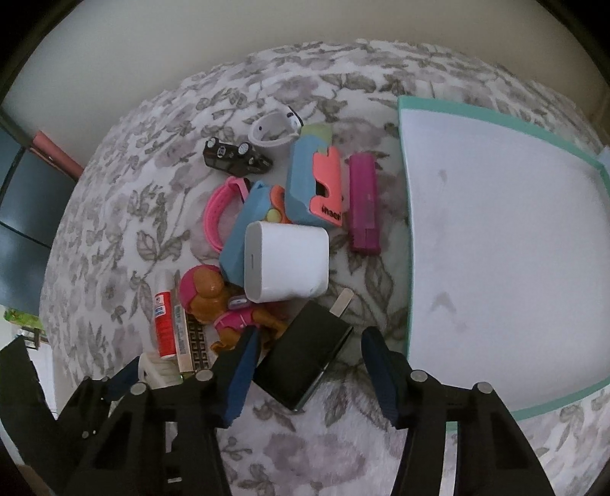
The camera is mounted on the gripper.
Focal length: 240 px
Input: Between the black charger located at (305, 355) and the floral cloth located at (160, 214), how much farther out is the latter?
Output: 4.3 in behind.
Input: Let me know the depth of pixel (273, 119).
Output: I'd say 7.5 in.
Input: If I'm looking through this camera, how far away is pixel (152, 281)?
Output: The camera is 7.5 in from pixel (152, 281).
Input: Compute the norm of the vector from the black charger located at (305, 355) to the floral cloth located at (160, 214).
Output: My estimate is 8.5 in.
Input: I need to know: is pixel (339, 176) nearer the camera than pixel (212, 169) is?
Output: Yes.
